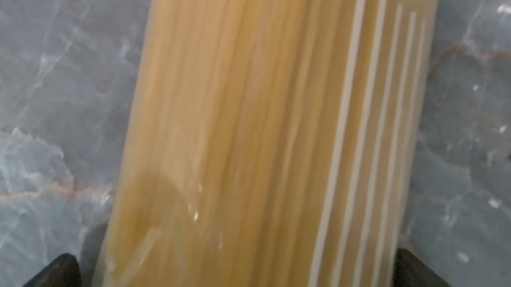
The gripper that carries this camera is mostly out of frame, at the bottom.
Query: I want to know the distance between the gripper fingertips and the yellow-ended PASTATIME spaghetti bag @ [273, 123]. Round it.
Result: 5 cm.
